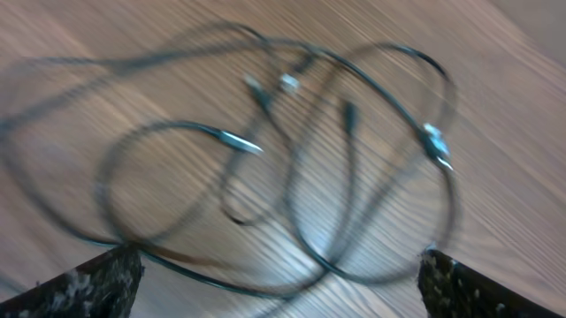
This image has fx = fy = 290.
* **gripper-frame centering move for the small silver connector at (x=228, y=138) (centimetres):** left: 4.8 / down: 2.2
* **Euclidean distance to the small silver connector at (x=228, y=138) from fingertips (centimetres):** 17.3
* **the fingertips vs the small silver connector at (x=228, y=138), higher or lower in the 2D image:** lower
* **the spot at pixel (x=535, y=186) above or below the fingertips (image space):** above
